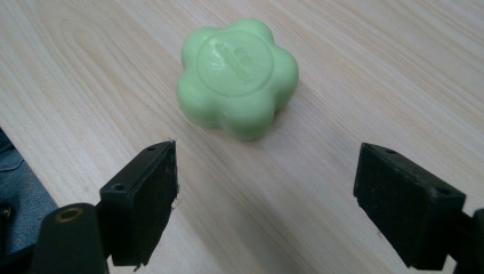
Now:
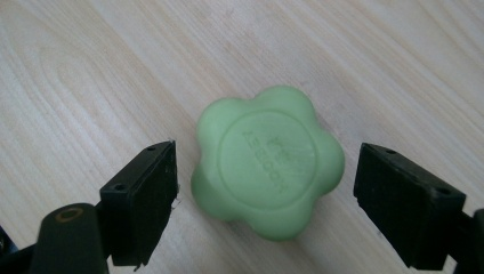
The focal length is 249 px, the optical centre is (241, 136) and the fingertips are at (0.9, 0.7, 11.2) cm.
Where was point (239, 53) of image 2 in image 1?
[218, 18]
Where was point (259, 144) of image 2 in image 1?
[228, 52]
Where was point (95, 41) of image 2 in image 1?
[105, 14]
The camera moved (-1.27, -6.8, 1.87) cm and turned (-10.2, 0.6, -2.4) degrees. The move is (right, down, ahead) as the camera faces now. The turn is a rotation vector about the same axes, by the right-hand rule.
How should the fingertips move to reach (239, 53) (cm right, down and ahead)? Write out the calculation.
Same point in image 1: (218, 18)
Lens distortion: small
Corrected for the turn = (218, 18) rotated by (10.2, -0.6, 2.4) degrees = (219, -43)
Disparity in y = -43 - 53 = -96 px
Pixels from centre = -43 - 136 = -179 px
Depth = (focal length × move down - pixels from centre × move ahead) / disparity = (249 × (-6.8) - (-179) × 1.87) / (-96) = (-1693.2 - (-334.73)) / (-96) = -1358.47 / (-96) = 14.2 cm
Right of the camera = (x - centre x) × depth / focal length = (239 - 241) × 14.2 / 249 = -0.1 cm
Down from the camera = (y - centre y) × depth / focal length = (53 - 136) × 14.2 / 249 = -4.7 cm
From the fingertips = (right, down, depth) - fingertips = (-0.1, -4.7, 14.2) - (0.9, 0.7, 11.2) = (-1.0, -5.4, 3.0) cm
Between the fingers? no
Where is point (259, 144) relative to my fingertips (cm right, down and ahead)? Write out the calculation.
Same point in image 1: (228, 52)
Lens distortion: small
Corrected for the turn = (228, 52) rotated by (10.2, -0.6, 2.4) degrees = (229, -2)
Disparity in y = -2 - 144 = -146 px
Pixels from centre = -2 - 136 = -138 px
Depth = (focal length × move down - pixels from centre × move ahead) / disparity = (249 × (-6.8) - (-138) × 1.87) / (-146) = (-1693.2 - (-258.06)) / (-146) = -1435.14 / (-146) = 9.8 cm
Right of the camera = (x - centre x) × depth / focal length = (259 - 241) × 9.8 / 249 = 0.7 cm
Down from the camera = (y - centre y) × depth / focal length = (144 - 136) × 9.8 / 249 = 0.3 cm
From the fingertips = (right, down, depth) - fingertips = (0.7, 0.3, 9.8) - (0.9, 0.7, 11.2) = (-0.2, -0.4, -1.4) cm
Between the fingers? yes
